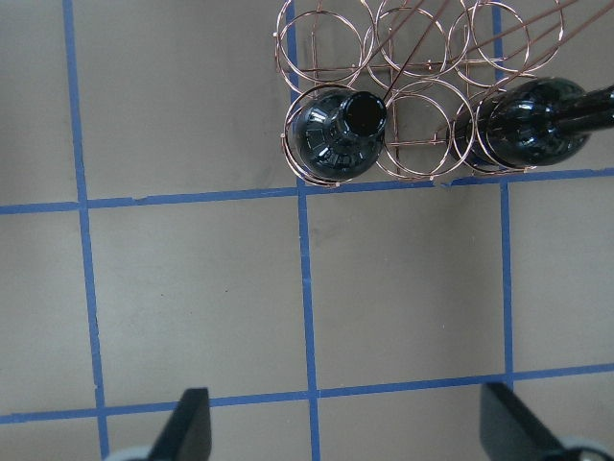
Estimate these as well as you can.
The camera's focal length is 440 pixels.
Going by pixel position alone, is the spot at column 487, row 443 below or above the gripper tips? below
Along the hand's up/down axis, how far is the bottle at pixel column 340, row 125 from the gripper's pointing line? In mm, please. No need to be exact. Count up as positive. 110
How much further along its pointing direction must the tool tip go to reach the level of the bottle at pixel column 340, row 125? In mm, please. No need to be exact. 109
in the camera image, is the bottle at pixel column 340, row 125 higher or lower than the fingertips higher
